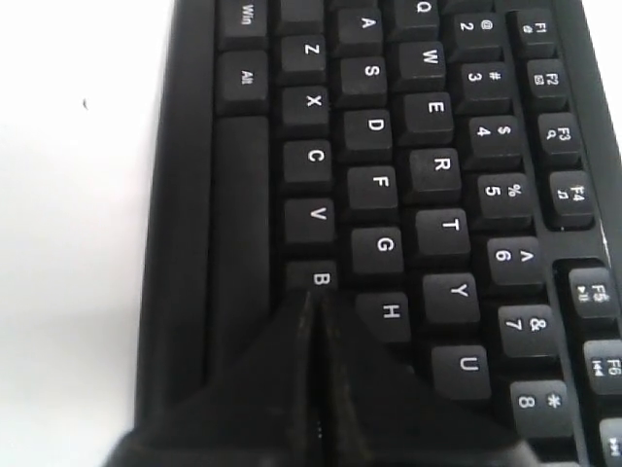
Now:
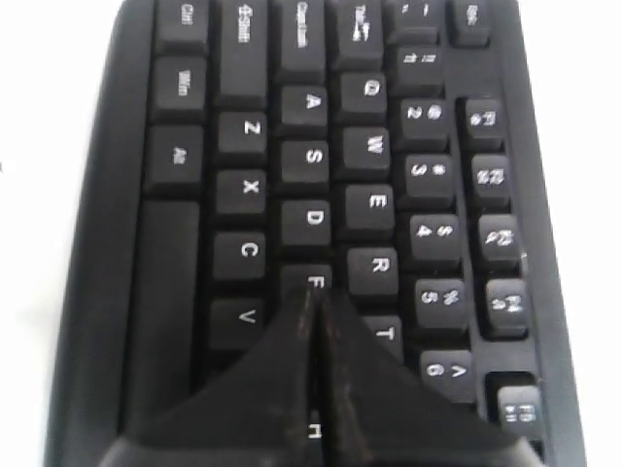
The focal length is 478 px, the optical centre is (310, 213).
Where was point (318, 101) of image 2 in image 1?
[373, 21]
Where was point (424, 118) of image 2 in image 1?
[476, 31]
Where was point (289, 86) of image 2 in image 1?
[344, 9]
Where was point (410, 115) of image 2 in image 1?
[462, 29]
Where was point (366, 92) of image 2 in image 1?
[419, 10]
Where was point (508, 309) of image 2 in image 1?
[568, 201]
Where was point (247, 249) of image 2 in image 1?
[313, 156]
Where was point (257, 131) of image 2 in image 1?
[316, 51]
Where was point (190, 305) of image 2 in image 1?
[264, 206]
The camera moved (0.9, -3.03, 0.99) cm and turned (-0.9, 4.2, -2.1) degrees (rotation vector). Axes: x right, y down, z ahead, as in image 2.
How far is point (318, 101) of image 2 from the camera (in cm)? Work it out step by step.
Match in image 1: (373, 21)
Lens distortion: small
Corrected for the turn = (373, 21) rotated by (0.9, -4.2, 2.1) degrees = (345, 16)
Shift in y = 16 - 101 = -85 px
Pixels from centre = 16 - 213 = -197 px
Depth = (focal length * move down - pixels from centre * move ahead) / shift = (478 * (-3.03) - (-197) * 0.99) / (-85) = (-1448.34 - (-195.03)) / (-85) = -1253.31 / (-85) = 14.7 cm
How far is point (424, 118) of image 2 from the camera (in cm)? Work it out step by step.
Match in image 1: (476, 31)
Lens distortion: small
Corrected for the turn = (476, 31) rotated by (0.9, -4.2, 2.1) degrees = (445, 32)
Shift in y = 32 - 118 = -86 px
Pixels from centre = 32 - 213 = -181 px
Depth = (focal length * move down - pixels from centre * move ahead) / shift = (478 * (-3.03) - (-181) * 0.99) / (-86) = (-1448.34 - (-179.19)) / (-86) = -1269.15 / (-86) = 14.8 cm
